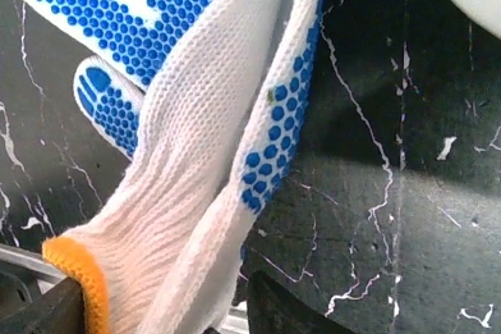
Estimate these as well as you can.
Q: Are the gripper and the glove near x=192, y=0 aligned to within 3 cm? Yes or no?
A: no
Q: What's the forward offset of the glove near x=192, y=0 from the fingertips along the tool axis, in cm? Digits only.
A: 7.4
